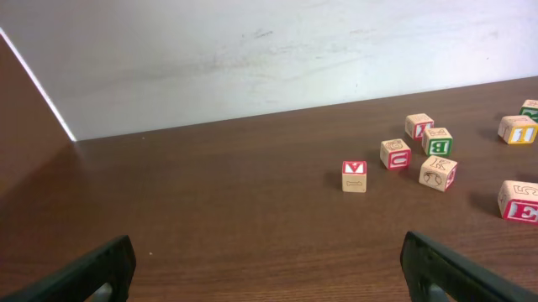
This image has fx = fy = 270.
gripper approach distance the pale wooden block near (419,122):
340 mm.
left or right from the fingertips to the cube near (518,194):
Right.
the cube near (518,194) along-axis offset from fingertips:
160 mm.
